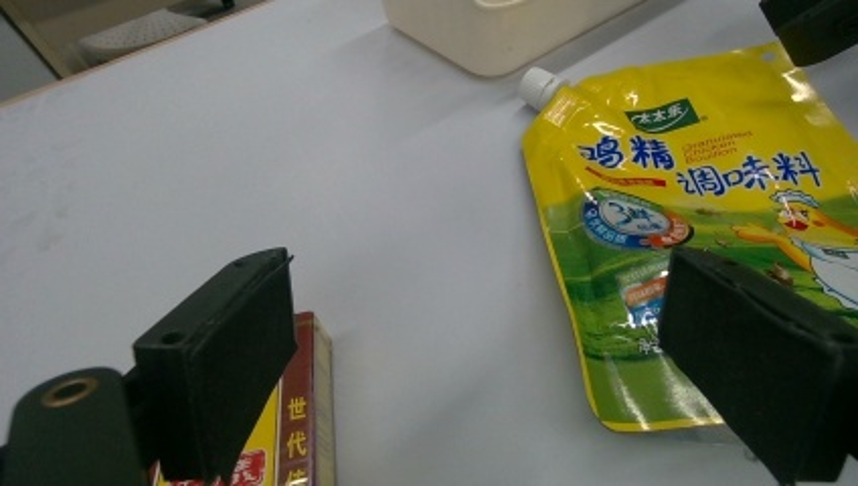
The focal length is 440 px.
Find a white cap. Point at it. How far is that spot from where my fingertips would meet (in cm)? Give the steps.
Where the fingertips would meet: pixel (469, 268), depth ≈ 11.2 cm
White cap: pixel (541, 84), depth ≈ 23.7 cm
Forward = object depth - fingertip depth = 23.7 - 11.2 = 12.5 cm
Right of the fingertips ≈ 5.1 cm
Down from the fingertips ≈ -9.2 cm
Distance = √(forward² + right² + down²) = √(12.5² + 5.1² + (-9.2)²) = 16.3 cm
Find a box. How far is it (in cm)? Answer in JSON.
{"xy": [288, 456], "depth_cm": 12.8}
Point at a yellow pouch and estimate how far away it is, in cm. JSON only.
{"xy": [693, 152], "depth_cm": 20.9}
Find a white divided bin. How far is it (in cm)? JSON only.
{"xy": [490, 35], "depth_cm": 24.7}
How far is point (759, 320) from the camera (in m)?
0.07
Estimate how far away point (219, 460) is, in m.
0.07
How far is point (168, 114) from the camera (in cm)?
29.5
